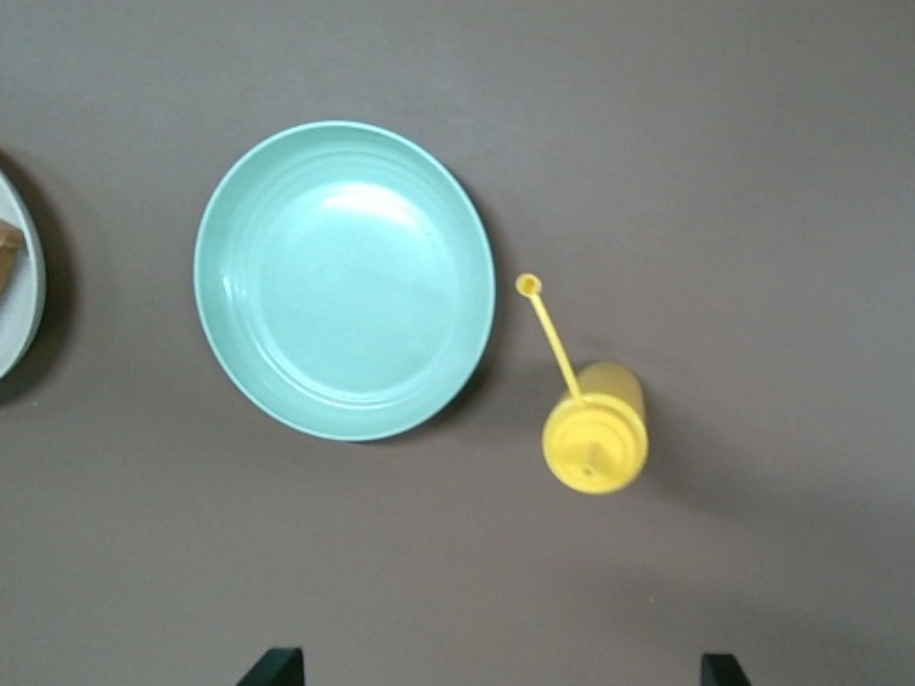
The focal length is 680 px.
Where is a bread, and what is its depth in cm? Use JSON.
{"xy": [7, 240], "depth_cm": 45.4}
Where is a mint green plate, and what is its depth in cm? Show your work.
Position in the image: (344, 266)
Edge pixels: (344, 123), (344, 439)
Size in the image = 439 - 123 = 316 px
True size ≈ 19.8 cm
Depth = focal length · true size / size in the image = 680 · 19.8 / 316 = 42.6 cm
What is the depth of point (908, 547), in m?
0.441
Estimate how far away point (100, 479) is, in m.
0.503
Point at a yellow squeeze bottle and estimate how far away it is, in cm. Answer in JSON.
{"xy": [596, 440], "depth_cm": 29.8}
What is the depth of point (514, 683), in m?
0.495
